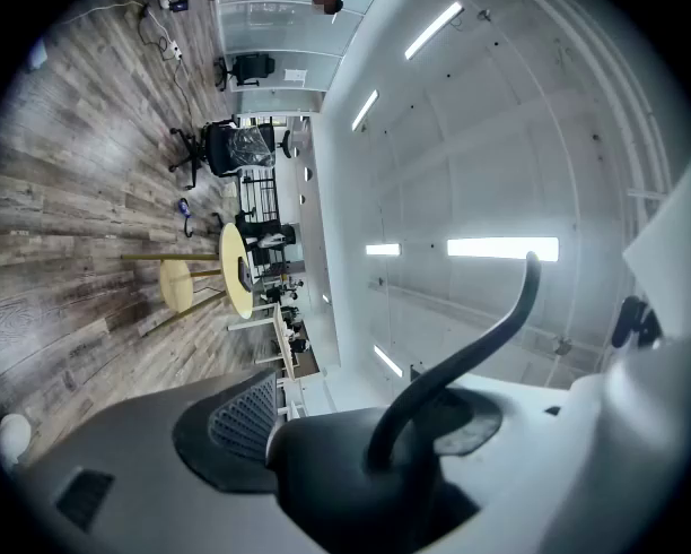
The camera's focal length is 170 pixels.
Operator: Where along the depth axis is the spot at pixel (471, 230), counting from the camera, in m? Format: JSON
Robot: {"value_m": 2.536}
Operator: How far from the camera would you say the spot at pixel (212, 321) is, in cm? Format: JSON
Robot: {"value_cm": 186.9}
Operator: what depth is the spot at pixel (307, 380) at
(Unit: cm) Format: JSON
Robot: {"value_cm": 556.1}
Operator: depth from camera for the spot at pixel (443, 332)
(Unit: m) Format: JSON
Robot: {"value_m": 3.146}
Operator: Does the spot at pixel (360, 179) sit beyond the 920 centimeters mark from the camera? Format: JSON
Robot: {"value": false}
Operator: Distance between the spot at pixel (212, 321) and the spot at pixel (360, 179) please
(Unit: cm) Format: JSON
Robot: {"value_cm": 563.6}
